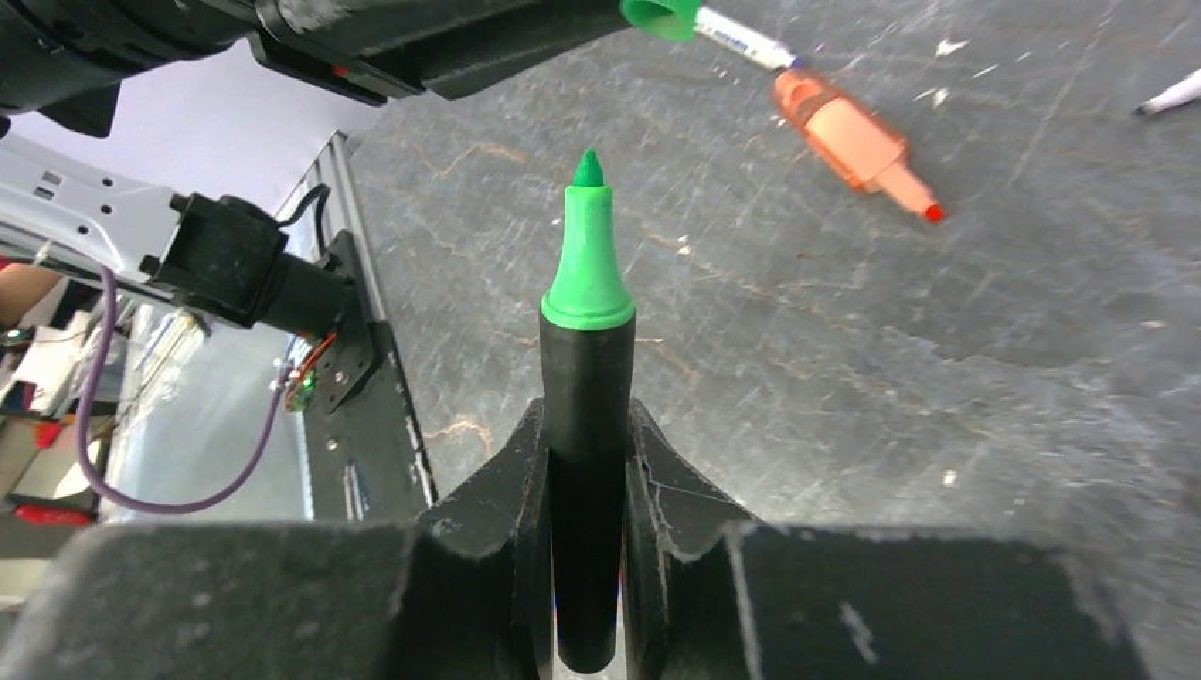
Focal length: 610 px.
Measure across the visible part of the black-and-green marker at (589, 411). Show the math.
Actual size ≈ 1.5 cm
Edges: (545, 409), (628, 413)
Size in pixels = √((628 − 545)² + (413 − 409)²) = 83 px
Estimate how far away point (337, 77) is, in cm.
14.8
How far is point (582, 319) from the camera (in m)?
0.098
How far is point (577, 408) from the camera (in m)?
0.104
